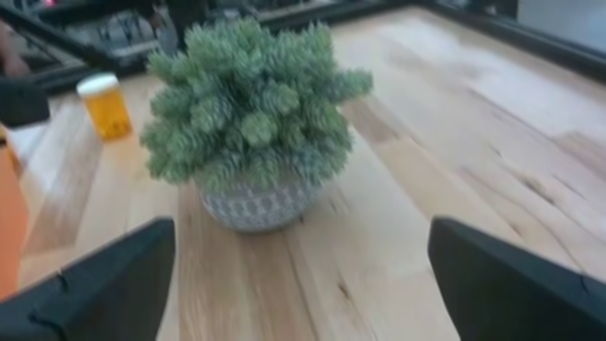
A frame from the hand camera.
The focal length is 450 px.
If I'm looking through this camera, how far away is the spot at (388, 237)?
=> Approx. 30.7 cm.
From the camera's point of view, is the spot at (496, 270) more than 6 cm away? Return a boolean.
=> True
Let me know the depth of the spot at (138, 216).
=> Approx. 36.7 cm.
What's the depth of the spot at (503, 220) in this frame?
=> Approx. 30.5 cm.
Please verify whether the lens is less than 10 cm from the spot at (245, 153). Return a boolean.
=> False
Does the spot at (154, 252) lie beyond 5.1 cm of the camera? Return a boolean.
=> True
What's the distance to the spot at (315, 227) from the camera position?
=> Approx. 32.4 cm.
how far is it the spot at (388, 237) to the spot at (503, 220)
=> Approx. 7.5 cm.
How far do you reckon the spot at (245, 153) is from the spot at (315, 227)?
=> Approx. 8.5 cm.
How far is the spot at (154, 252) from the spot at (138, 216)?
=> Approx. 30.1 cm.
